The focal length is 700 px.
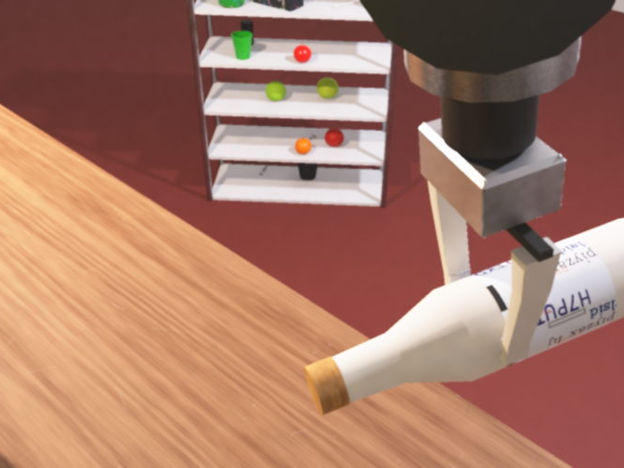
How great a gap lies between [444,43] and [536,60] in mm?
35

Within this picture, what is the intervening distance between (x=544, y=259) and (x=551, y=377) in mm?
1694

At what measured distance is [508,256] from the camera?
232.8 cm

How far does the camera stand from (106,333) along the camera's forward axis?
75.2 centimetres

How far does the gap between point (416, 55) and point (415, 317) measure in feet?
0.628

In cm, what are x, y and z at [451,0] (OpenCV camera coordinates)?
(5.1, -8.5, 25.1)

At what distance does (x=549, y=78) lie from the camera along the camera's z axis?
0.950 ft

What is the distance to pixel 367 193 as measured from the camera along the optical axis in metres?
2.622

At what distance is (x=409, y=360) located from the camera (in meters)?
0.405

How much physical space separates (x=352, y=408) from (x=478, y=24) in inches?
18.94

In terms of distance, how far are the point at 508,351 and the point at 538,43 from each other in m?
0.199

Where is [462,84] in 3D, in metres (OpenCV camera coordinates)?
(0.064, -0.063, 0.293)

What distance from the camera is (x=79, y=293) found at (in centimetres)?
80.4

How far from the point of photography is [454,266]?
1.451 feet

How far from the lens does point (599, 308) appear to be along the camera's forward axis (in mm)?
418

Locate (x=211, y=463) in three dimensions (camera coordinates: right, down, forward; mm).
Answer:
(-88, 202, 619)

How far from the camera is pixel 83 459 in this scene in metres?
0.625
